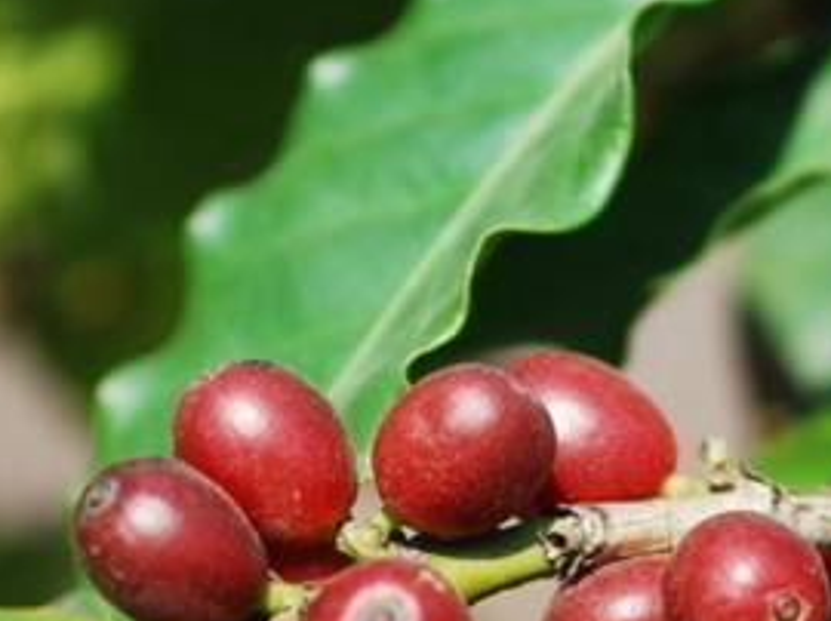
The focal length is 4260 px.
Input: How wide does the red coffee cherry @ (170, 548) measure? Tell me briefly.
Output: It measures about 1.2 centimeters.
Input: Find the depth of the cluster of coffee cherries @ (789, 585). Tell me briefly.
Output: Roughly 32.9 centimeters.
